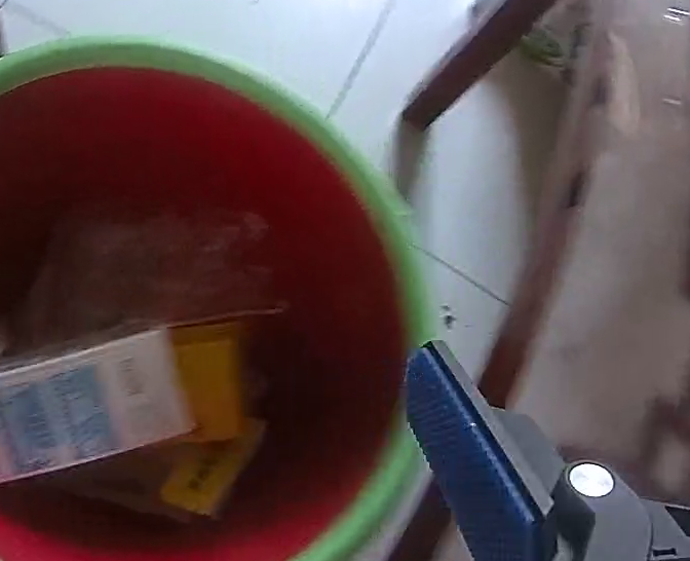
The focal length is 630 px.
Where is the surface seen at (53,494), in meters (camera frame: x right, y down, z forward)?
(-0.156, 0.127, 0.316)

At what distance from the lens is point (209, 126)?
283mm

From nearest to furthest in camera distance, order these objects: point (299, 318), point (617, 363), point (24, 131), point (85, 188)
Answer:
point (617, 363) → point (24, 131) → point (85, 188) → point (299, 318)

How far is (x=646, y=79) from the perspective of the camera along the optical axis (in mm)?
273

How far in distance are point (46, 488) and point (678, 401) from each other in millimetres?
316

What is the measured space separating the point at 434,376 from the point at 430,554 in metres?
0.121

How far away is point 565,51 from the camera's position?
1.205 meters

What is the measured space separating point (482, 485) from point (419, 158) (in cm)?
103.3

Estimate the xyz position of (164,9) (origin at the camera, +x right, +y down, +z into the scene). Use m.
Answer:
(-0.300, -0.466, 0.985)

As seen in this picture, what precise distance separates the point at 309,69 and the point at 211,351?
0.845 meters

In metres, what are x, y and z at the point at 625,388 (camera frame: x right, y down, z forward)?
(0.102, 0.041, 0.209)

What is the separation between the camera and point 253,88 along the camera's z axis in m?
0.266

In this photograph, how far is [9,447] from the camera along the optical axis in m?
0.247

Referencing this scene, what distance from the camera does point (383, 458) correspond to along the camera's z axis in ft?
0.786

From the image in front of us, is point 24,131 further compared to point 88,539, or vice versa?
point 88,539

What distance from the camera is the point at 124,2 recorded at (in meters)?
0.962

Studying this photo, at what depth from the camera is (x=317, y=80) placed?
1.053m

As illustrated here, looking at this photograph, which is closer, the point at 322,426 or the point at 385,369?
the point at 385,369

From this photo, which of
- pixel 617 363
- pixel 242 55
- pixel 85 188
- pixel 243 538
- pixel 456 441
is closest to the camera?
pixel 456 441

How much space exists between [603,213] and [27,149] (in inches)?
10.15

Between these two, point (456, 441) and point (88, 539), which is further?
point (88, 539)

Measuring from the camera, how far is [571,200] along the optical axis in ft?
0.909

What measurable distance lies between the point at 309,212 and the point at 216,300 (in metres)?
0.079
